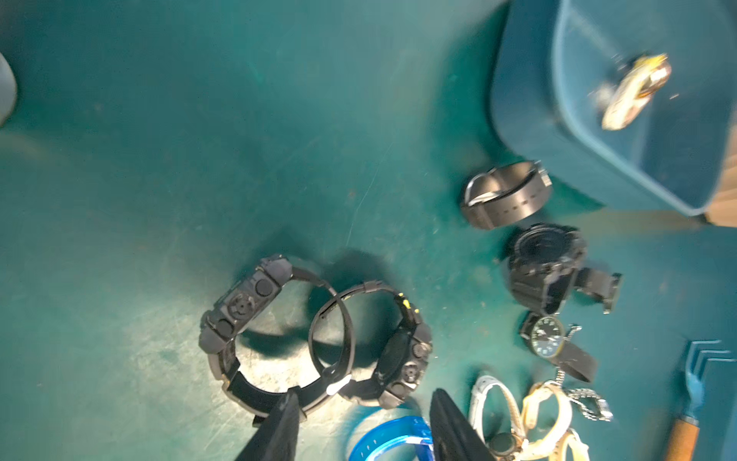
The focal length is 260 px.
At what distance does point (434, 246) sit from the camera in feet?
0.690

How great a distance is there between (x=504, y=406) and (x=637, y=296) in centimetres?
23.1

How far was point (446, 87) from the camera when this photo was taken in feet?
0.664

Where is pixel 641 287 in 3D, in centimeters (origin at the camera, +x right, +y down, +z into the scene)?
(34.6, 5.3, 32.1)

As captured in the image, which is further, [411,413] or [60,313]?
[411,413]

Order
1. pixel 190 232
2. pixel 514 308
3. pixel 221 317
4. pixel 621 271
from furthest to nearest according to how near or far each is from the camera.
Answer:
pixel 621 271 → pixel 514 308 → pixel 190 232 → pixel 221 317

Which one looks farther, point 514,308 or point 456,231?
point 514,308

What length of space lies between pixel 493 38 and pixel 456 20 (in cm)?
3.7

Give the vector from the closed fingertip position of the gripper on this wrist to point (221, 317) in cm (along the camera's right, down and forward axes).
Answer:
(-6.6, -1.8, 2.3)

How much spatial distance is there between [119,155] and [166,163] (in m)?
0.021

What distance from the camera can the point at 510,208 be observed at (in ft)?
0.593

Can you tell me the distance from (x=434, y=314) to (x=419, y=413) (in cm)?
8.0

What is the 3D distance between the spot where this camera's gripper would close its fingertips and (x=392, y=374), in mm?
68

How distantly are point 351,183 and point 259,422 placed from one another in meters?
0.144

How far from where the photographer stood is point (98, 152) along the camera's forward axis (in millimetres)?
134

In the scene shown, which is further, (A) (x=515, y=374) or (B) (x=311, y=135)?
(A) (x=515, y=374)

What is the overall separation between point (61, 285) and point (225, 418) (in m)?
0.115

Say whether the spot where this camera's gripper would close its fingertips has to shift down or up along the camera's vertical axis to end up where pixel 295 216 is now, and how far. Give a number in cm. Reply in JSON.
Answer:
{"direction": "up", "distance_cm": 6.5}

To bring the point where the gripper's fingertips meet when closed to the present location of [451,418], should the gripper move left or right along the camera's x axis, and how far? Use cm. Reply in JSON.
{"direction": "right", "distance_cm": 2.5}

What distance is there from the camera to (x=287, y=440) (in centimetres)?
7.7

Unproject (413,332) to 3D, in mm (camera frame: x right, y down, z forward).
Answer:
(30, 55, 163)

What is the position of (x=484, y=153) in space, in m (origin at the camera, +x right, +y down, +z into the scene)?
(0.102, -0.070, 0.220)

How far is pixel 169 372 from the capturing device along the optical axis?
0.503 ft

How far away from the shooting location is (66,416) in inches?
5.45

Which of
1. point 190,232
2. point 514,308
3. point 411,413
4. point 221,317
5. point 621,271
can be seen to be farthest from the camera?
point 621,271

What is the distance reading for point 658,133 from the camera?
0.887ft

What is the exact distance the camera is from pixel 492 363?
243 millimetres
